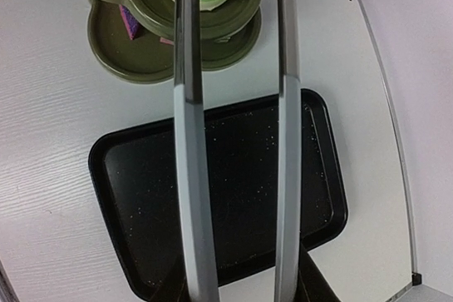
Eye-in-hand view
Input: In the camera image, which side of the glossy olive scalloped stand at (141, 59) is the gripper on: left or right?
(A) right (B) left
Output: (A) right
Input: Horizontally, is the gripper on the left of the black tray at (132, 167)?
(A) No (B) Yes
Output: (A) No
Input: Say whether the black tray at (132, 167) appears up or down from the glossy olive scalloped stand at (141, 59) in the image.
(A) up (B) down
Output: (B) down
